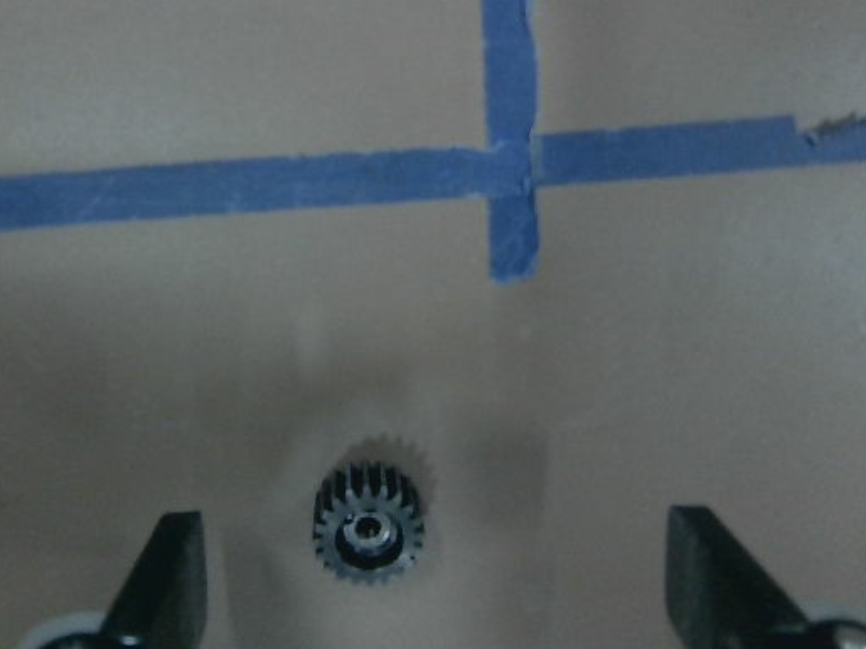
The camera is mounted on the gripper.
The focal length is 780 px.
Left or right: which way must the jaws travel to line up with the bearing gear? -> Left.
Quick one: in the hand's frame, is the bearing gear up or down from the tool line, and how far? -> Up by 0.6 cm.
